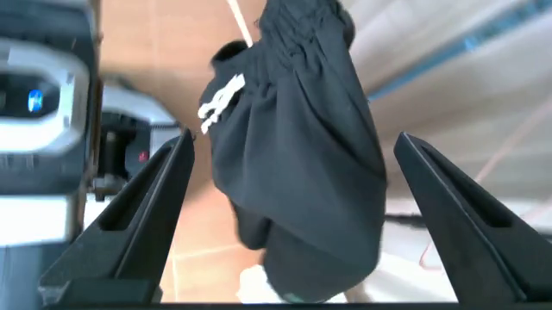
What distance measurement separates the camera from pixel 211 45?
135.8cm

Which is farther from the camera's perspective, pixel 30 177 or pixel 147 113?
pixel 147 113

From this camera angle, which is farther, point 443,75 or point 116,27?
point 116,27

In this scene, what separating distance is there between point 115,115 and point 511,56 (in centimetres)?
116.0

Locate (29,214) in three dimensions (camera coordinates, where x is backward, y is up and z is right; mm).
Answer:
(-341, -74, -301)

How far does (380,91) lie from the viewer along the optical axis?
1.019 metres

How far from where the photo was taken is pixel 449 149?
768 mm

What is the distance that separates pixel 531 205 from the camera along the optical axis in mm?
584

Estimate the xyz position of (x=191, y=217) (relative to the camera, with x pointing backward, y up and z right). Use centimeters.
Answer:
(-126.0, -28.2, -36.6)

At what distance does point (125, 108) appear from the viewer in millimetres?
1025

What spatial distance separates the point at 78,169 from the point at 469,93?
0.845 m

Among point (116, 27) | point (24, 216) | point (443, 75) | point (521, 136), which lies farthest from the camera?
point (116, 27)

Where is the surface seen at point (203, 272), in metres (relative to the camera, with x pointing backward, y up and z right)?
(-1.257, -0.532, -0.311)

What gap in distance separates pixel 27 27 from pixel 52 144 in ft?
0.532

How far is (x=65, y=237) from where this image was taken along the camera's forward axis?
13.80 inches

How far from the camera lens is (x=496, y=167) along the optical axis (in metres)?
0.654

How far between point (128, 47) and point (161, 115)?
41.4 cm

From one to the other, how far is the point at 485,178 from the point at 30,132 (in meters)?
0.913

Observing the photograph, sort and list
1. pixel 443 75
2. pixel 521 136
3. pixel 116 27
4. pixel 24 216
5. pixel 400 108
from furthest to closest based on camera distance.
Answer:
pixel 116 27 > pixel 400 108 > pixel 443 75 > pixel 521 136 > pixel 24 216

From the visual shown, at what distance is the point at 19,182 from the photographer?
35.8 centimetres

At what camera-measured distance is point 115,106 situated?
100.4 centimetres

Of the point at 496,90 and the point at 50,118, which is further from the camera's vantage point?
the point at 496,90

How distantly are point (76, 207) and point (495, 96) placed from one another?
847 mm
